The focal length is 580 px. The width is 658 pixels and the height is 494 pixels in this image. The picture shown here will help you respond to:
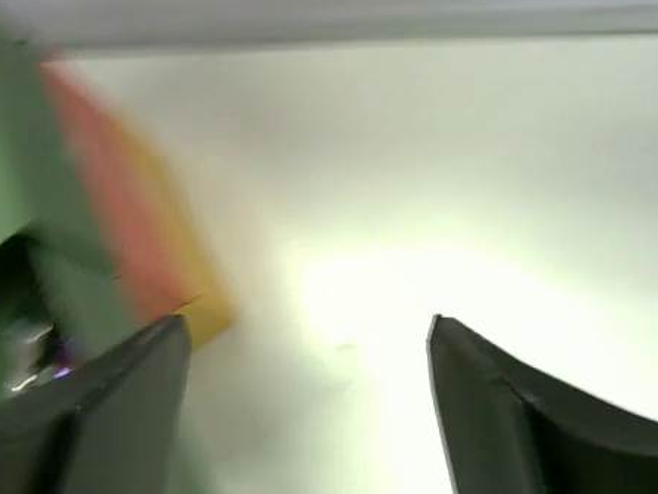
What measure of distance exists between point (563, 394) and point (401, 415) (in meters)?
0.314

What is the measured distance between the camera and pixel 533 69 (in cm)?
44.3

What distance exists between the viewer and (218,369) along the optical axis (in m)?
0.446

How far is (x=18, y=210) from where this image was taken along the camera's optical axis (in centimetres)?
25.8

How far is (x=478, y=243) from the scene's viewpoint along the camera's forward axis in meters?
0.413

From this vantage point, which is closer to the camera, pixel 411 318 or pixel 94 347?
pixel 94 347

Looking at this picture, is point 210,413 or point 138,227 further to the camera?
point 210,413

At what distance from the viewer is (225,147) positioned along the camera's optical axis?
51.2 cm

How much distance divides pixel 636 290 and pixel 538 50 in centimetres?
19.6

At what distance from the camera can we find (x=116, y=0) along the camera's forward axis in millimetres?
598

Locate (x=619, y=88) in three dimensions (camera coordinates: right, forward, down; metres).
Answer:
(0.206, 0.417, -0.112)

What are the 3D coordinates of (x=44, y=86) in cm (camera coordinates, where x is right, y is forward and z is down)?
(-17.3, 34.2, -9.8)

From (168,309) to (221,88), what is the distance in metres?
0.245

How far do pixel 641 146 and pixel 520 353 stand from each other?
0.164 metres

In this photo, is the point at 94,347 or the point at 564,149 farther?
the point at 564,149

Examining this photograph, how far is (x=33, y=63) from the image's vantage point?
1.136ft

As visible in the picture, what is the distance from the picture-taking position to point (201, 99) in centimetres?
53.8

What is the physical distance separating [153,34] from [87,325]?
43.9 cm

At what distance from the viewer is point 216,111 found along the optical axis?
20.79 inches

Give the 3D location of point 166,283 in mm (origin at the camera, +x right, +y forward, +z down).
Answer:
(-99, 350, 22)

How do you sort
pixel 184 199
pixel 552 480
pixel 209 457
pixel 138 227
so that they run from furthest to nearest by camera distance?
pixel 184 199 > pixel 209 457 > pixel 138 227 > pixel 552 480

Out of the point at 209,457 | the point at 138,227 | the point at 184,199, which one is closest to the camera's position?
the point at 138,227
